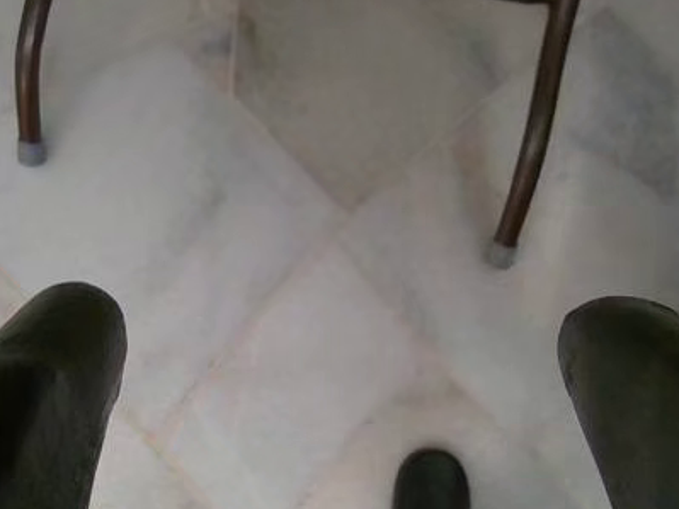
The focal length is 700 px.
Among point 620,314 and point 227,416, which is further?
point 227,416

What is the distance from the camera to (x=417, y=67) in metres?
0.699

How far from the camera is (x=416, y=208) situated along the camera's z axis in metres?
0.673

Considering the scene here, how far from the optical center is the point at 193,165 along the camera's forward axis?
26.70 inches

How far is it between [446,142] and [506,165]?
61 millimetres

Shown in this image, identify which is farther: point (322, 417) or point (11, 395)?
point (322, 417)

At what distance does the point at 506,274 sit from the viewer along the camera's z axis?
663 millimetres

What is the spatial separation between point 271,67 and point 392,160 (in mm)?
154

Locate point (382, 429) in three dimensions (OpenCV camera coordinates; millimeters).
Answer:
(39, 162, 637)

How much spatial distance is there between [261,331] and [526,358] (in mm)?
249

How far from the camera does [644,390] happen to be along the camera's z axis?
86mm

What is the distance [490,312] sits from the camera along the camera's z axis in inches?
25.82

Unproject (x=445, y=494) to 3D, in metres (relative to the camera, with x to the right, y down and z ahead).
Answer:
(0.090, 0.207, 0.593)

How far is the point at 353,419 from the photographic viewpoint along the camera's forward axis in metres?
0.638

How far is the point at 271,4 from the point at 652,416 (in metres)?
0.691

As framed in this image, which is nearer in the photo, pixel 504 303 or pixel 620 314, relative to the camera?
pixel 620 314

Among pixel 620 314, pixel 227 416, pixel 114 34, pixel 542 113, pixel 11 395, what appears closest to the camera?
pixel 11 395

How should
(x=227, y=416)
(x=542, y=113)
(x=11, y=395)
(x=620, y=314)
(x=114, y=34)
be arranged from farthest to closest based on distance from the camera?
1. (x=114, y=34)
2. (x=227, y=416)
3. (x=542, y=113)
4. (x=620, y=314)
5. (x=11, y=395)

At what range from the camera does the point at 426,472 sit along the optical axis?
608mm

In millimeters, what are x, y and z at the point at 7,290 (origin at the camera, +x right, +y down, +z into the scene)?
(-325, 35, 656)

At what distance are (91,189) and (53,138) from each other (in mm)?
67

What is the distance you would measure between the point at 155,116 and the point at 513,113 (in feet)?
1.153

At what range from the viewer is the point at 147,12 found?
2.314ft
